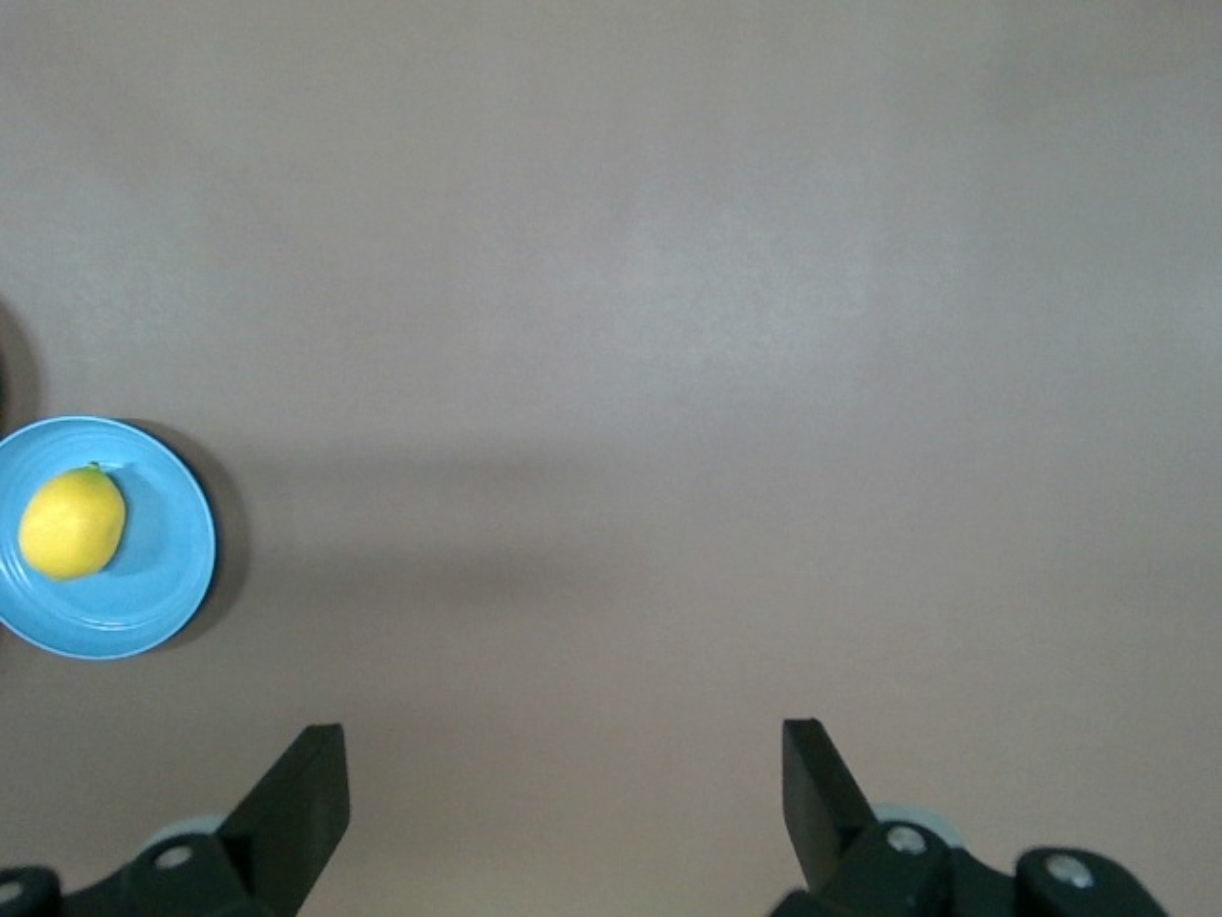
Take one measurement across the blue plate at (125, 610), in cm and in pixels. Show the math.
Actual size ≈ 19.5 cm
Edges: (107, 419), (107, 658)
Size in the image = 658 − 419 = 239 px
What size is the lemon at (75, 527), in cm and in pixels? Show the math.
Actual size ≈ 7.1 cm
Edges: (38, 490), (108, 560)
Size in the image = √((108 − 38)² + (560 − 490)²) = 99 px
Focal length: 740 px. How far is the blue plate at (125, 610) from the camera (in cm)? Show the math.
Distance = focal length × actual size ÷ size in the image = 740 × 19.5 ÷ 239 = 60.4 cm
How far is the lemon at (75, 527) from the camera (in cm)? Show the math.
Distance = focal length × actual size ÷ size in the image = 740 × 7.1 ÷ 99 = 53.1 cm
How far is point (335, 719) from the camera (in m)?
0.634
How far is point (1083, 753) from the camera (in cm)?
65.2
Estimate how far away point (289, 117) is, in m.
0.572
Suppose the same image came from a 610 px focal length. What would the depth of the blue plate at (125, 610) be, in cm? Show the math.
Distance = focal length × actual size ÷ size in the image = 610 × 19.5 ÷ 239 = 49.8 cm
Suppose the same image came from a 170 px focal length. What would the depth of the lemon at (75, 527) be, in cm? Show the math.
Distance = focal length × actual size ÷ size in the image = 170 × 7.1 ÷ 99 = 12.2 cm
